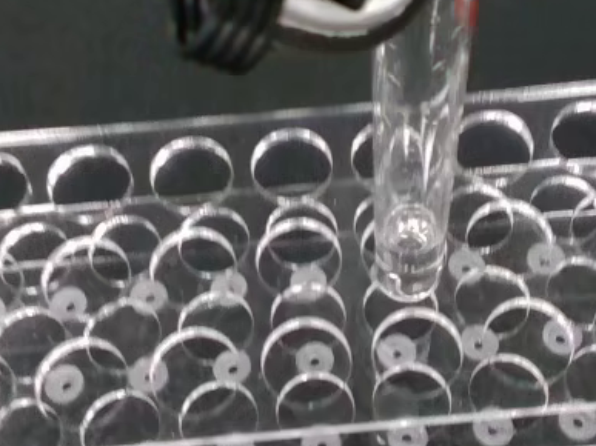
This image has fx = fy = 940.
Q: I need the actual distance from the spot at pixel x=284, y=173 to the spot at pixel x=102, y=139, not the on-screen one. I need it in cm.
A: Around 4.5 centimetres.
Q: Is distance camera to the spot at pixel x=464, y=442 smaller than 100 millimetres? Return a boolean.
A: False
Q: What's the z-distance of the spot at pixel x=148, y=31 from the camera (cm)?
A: Around 33.7 centimetres.
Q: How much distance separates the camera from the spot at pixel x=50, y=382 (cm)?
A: Around 25.1 centimetres.
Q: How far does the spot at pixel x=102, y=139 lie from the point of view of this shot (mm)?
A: Around 229 millimetres.
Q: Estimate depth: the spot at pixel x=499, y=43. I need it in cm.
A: Around 32.6 centimetres.
